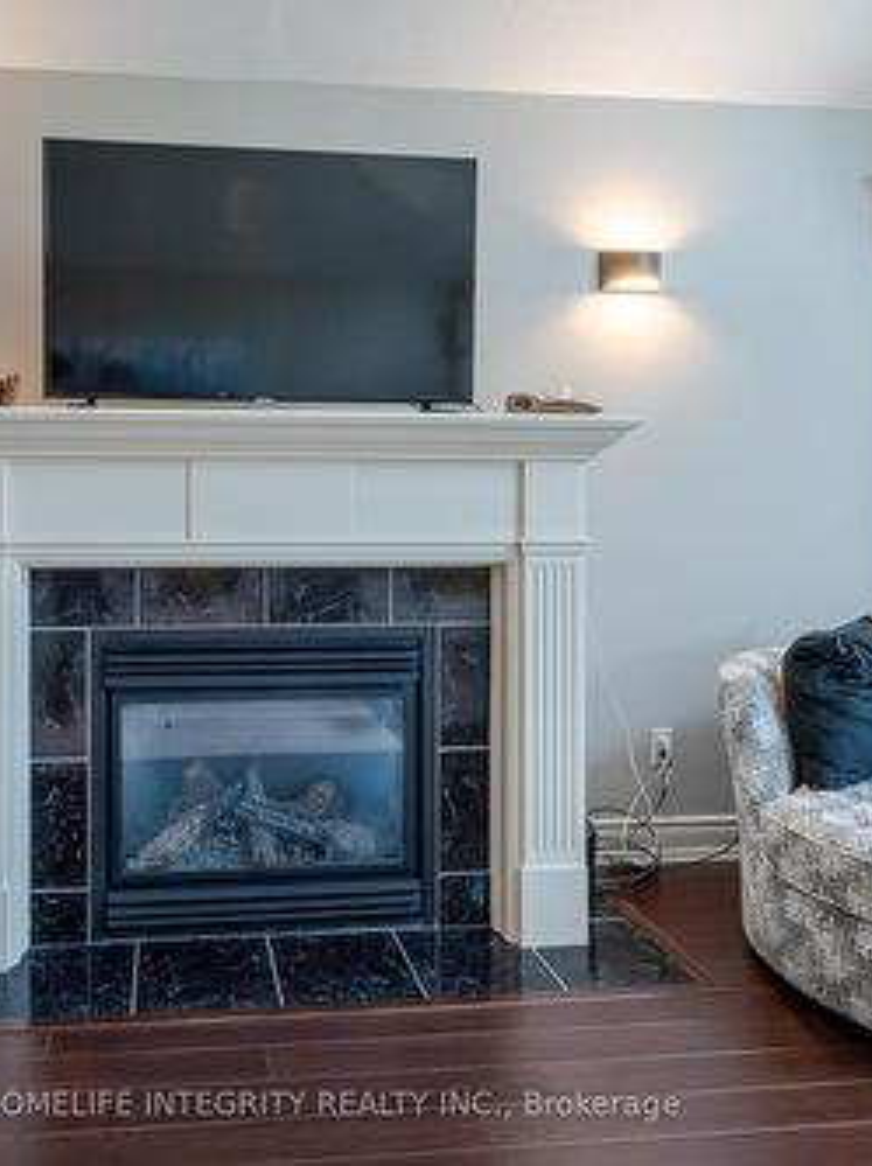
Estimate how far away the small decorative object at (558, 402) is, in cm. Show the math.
Edge pixels: (503, 402), (600, 406)
Real size: about 25.7 cm
Size in the image = sqrt((600 - 503)^2 + (406 - 402)^2) = 97 px
Focal length: about 1050 px
Depth = focal length * real size / size in the image = 1050 * 25.7 / 97 = 278.2 cm
